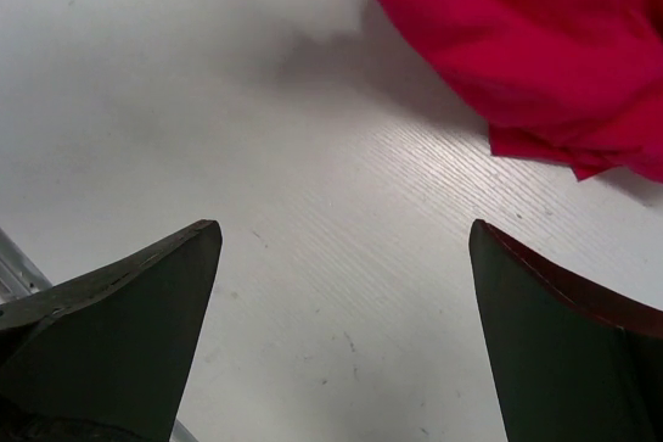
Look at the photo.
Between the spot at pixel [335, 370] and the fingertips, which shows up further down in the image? In the image, the spot at pixel [335, 370] appears further down.
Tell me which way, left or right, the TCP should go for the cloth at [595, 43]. Right, judging by the image.
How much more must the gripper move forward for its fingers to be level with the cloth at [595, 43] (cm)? The cloth at [595, 43] is 17.8 centimetres ahead.
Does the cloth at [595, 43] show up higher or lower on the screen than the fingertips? In the picture, the cloth at [595, 43] appears higher than the fingertips.
